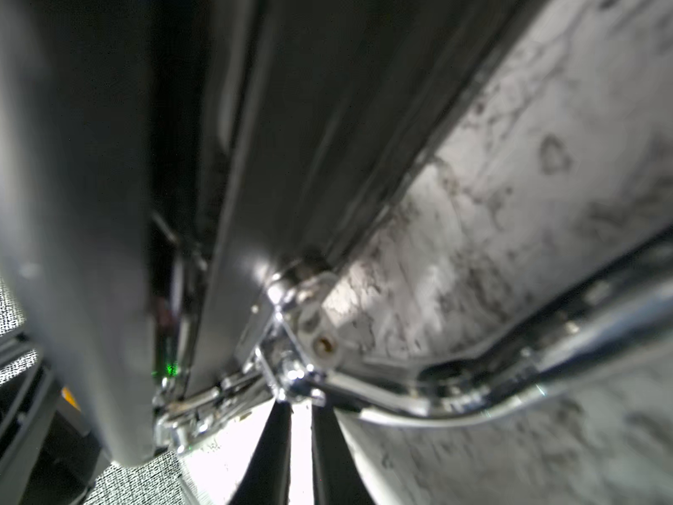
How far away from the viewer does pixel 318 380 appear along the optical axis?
2.73 inches

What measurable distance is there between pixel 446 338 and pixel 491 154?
0.04 m

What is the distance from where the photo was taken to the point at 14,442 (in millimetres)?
86

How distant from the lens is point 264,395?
0.356 feet

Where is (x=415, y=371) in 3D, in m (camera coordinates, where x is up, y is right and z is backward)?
(-0.027, 0.018, -0.071)

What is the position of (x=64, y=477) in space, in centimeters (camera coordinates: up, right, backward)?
(-10.2, -13.2, -12.4)

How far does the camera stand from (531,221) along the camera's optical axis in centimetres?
5.0

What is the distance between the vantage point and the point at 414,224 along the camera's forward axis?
6.5 centimetres

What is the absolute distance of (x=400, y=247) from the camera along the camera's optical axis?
69 millimetres

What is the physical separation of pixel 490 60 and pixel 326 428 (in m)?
0.08

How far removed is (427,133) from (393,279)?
3.3cm

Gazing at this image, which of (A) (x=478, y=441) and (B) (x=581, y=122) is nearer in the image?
(B) (x=581, y=122)

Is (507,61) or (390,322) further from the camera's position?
(390,322)

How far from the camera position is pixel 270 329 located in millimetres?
75

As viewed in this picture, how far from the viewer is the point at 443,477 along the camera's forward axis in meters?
0.07

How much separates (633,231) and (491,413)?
0.04 meters

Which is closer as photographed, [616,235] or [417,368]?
[616,235]

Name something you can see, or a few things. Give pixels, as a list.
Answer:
- handle (499, 393)
- silver latch (310, 315)
